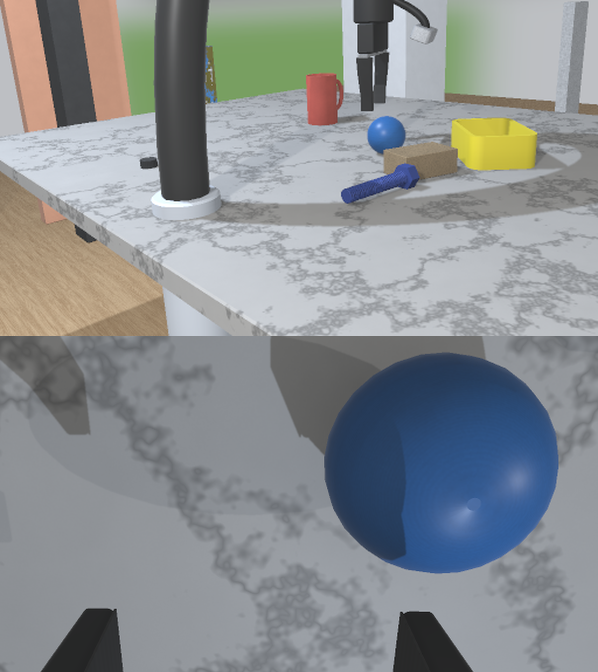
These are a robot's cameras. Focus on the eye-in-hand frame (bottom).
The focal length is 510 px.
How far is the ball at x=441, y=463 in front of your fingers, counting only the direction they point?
About 0.9 cm.
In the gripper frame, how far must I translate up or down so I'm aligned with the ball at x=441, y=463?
It's 4.8 cm up.
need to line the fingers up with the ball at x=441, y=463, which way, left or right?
Easy: right.
